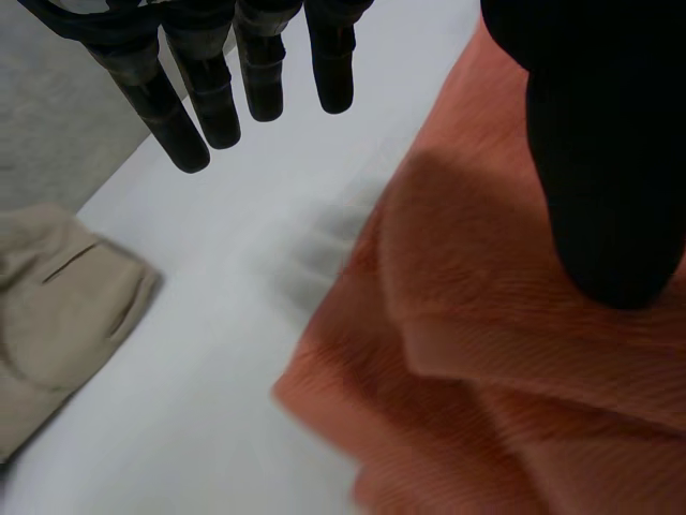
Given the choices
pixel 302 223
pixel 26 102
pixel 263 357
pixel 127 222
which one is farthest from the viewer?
pixel 26 102

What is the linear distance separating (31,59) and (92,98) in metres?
0.08

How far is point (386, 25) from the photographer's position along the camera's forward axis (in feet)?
1.20

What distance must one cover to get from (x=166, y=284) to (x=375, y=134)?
0.19 m

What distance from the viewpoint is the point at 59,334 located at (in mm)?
289

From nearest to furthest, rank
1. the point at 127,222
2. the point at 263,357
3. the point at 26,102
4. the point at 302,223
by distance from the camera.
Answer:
the point at 263,357
the point at 302,223
the point at 127,222
the point at 26,102

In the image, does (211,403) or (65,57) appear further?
(65,57)

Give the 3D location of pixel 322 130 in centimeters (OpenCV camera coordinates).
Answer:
(-1.6, -9.8, 31.6)

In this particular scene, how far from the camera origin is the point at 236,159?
38.2 centimetres

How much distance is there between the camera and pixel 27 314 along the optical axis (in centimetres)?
31.5

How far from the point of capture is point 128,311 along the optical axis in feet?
0.97

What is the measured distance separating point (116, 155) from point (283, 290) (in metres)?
0.57

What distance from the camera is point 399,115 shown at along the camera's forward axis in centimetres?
26.9

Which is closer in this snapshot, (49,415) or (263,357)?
(263,357)

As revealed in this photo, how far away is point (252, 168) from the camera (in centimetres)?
34.7

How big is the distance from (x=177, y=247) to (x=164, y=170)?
19.7cm

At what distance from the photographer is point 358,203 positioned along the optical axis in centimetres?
23.9

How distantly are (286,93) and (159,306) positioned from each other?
9.22 inches

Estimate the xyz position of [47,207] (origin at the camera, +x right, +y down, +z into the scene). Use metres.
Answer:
(-0.259, -0.047, 0.365)

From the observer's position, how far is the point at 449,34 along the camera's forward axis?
0.29 m

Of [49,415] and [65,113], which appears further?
[65,113]

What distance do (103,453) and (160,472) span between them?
0.06m

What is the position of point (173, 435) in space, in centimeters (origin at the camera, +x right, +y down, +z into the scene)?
(-8.7, 8.9, 21.3)
